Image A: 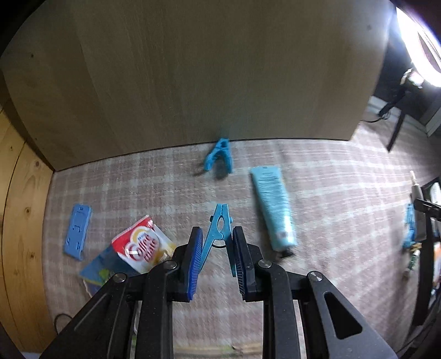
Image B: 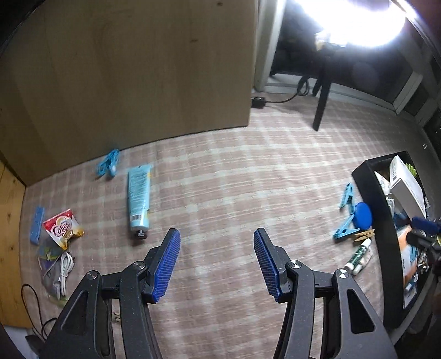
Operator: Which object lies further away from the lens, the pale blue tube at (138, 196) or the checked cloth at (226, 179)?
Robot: The checked cloth, I'd say.
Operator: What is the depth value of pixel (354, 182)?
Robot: I'd say 9.8 inches.
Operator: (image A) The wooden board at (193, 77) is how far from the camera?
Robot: Approximately 5.3 inches.
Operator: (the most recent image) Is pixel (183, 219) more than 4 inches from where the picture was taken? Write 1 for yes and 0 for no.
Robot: 1
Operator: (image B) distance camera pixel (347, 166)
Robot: Roughly 10.4 inches from the viewpoint.
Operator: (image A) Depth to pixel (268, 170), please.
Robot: Somewhere near 7.1 inches.
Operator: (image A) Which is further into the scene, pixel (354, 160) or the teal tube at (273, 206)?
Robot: Pixel (354, 160) is the farther one.
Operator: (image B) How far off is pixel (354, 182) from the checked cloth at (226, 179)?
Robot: That's roughly 9.8 inches.
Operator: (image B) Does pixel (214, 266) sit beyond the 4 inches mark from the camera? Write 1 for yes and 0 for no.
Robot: 1
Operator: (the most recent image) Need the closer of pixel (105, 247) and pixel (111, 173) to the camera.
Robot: Pretty sure it's pixel (105, 247).
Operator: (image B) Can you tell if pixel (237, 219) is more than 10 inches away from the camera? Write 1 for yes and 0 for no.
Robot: 0
